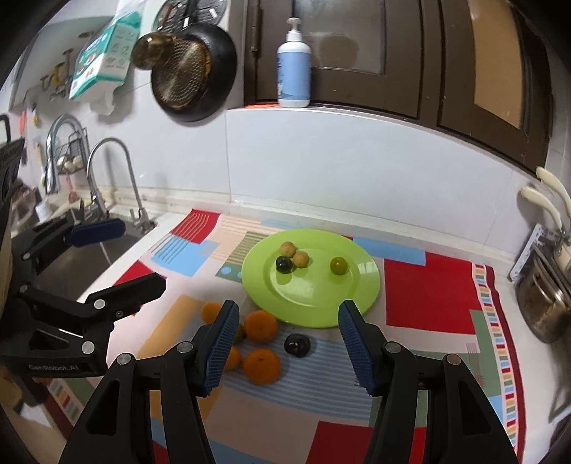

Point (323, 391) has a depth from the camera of 20.7 centimeters.
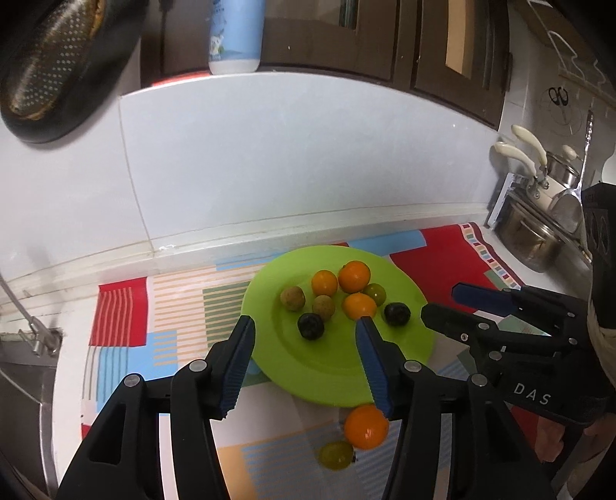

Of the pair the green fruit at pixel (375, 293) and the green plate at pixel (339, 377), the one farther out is the green fruit.
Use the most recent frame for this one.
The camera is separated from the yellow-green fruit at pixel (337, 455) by 13.7 centimeters.
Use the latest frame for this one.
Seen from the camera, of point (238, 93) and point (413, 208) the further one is point (413, 208).
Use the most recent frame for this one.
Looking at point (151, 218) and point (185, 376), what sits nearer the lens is point (185, 376).
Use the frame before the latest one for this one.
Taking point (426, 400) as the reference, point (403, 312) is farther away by 11.5 centimeters.
